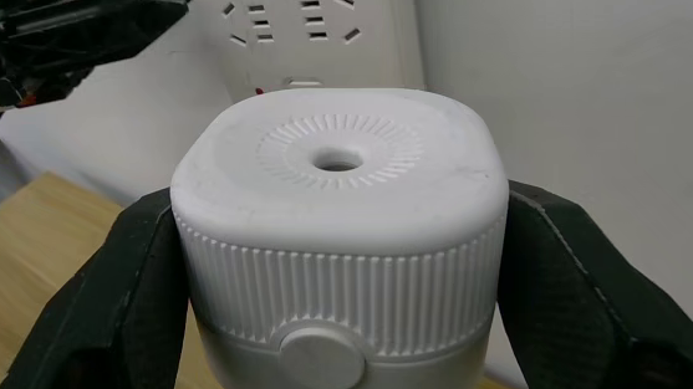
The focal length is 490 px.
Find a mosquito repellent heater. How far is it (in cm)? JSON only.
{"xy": [337, 218], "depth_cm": 6.9}
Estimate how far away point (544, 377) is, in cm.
7.3
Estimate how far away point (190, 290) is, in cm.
8.4
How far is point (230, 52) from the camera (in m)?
0.201
